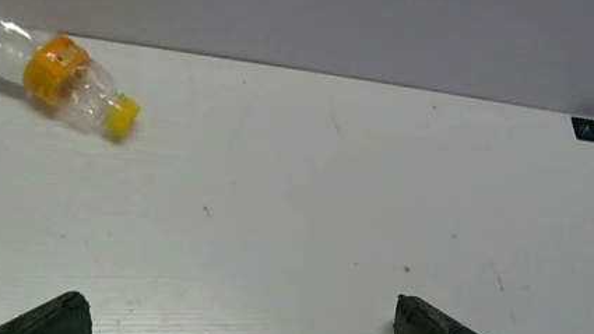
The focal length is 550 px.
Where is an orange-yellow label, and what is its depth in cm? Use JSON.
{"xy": [56, 66], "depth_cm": 44.1}
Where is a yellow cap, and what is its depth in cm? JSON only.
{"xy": [125, 108], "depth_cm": 46.7}
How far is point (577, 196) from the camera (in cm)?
64.9
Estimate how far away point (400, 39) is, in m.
0.543
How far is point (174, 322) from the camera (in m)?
0.458
